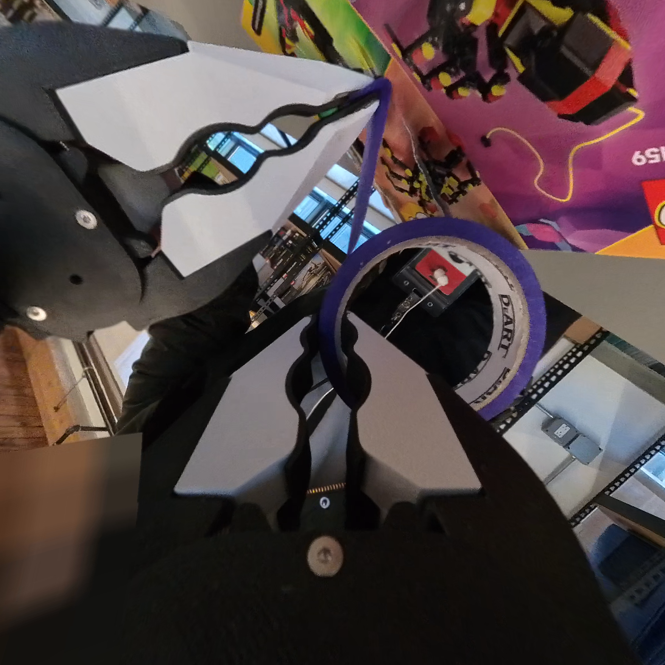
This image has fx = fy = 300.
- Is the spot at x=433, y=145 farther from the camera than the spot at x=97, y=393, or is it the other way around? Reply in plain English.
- That's the spot at x=97, y=393.
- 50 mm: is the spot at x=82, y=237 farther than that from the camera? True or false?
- True.
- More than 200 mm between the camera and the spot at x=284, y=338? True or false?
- False.
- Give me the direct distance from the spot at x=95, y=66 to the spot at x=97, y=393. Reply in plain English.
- I'd say 3265 mm.
